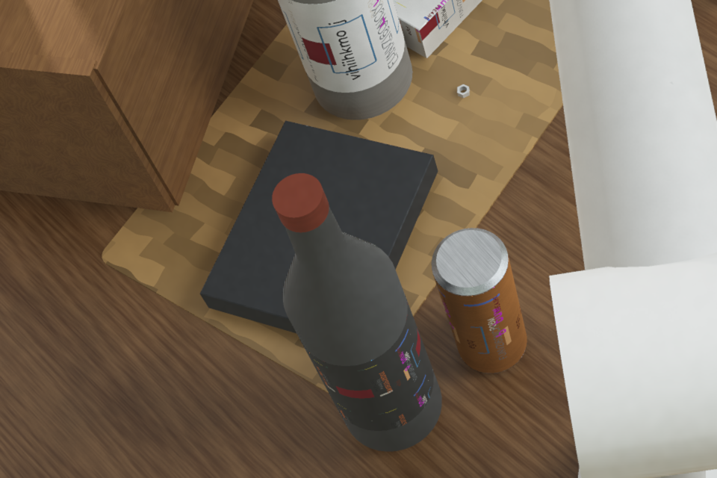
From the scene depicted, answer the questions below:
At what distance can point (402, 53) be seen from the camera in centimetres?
118.4

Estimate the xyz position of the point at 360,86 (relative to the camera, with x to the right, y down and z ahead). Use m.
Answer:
(0.002, -0.126, 1.171)

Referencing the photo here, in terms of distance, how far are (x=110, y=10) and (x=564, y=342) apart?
2.116 feet

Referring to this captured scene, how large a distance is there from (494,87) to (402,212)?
0.153 m

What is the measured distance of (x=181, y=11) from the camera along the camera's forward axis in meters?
1.164

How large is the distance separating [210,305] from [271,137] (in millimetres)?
168

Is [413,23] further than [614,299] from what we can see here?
Yes

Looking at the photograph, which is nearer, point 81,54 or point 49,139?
point 81,54

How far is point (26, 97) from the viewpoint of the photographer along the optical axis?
1091 mm

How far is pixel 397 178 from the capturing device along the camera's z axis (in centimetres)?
114.1

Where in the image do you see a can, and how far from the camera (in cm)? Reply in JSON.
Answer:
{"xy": [480, 299], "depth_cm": 96.5}

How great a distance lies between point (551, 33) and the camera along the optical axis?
1.216 metres

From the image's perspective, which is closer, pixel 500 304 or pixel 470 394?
pixel 500 304

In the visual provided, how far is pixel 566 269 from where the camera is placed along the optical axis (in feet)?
3.611

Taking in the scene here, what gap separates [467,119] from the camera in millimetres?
1189

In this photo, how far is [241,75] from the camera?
4.149 feet

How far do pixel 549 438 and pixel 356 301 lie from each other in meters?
0.234

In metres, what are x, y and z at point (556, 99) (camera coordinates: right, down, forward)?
(0.164, -0.116, 1.180)
